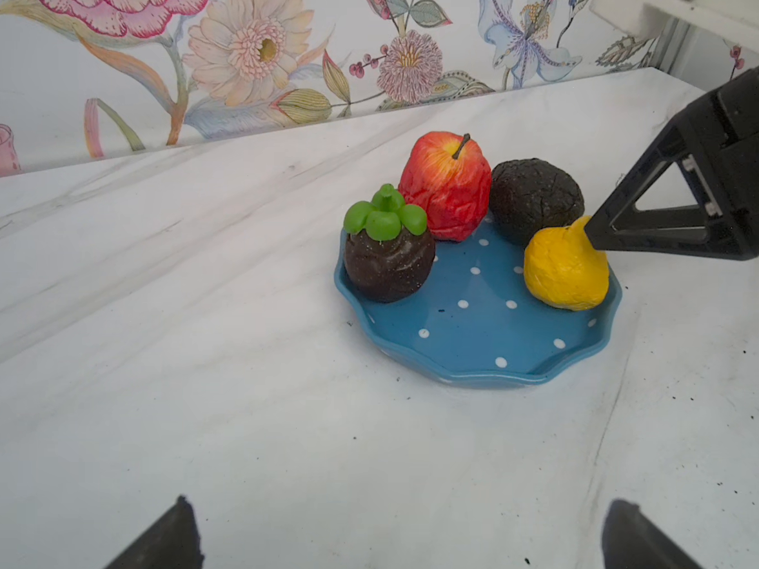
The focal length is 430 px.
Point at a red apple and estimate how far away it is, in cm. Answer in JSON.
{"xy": [445, 180], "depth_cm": 29.1}
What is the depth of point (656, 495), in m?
0.223
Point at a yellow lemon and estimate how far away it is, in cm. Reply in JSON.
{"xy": [565, 266], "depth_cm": 26.2}
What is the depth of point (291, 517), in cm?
20.8
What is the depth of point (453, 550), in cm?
20.1
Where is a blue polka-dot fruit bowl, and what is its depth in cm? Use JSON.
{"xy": [471, 330], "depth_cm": 27.9}
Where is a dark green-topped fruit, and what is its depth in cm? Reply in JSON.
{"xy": [389, 244], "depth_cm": 25.8}
